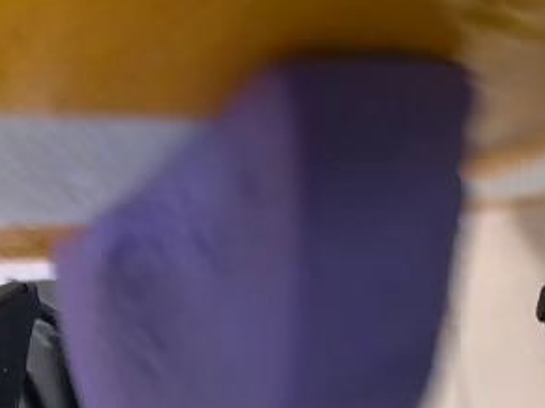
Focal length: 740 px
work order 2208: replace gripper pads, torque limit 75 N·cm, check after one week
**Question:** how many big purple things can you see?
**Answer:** there's just one big purple thing.

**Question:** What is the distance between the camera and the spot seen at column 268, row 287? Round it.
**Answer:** 0.07 m

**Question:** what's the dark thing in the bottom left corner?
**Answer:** looks like part of the gripper

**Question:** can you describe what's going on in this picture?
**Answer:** it's a very blurry close-up, with a large purple object with a lighter and a darker side filling the middle. behind it there's an orange-brown area at the top, a greyish patch on the left and a pale surface on the right. some black parts, probably the gripper, poke in at the edges.

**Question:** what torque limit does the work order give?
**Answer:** 75 N·cm

